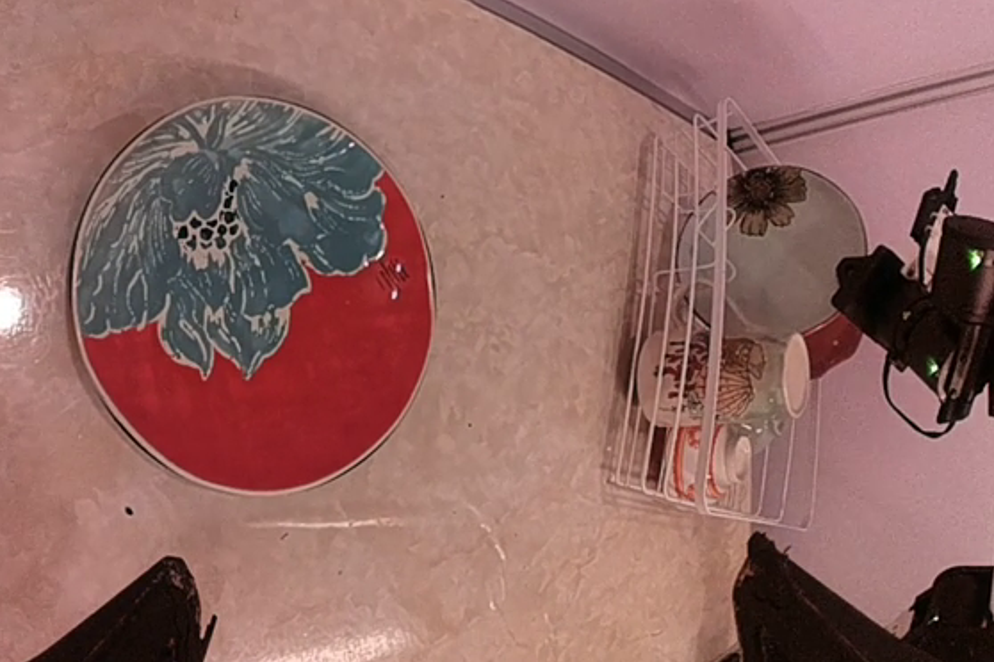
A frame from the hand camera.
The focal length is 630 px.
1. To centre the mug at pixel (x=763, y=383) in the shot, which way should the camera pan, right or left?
Right
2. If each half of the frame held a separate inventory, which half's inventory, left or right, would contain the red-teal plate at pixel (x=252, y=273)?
Left
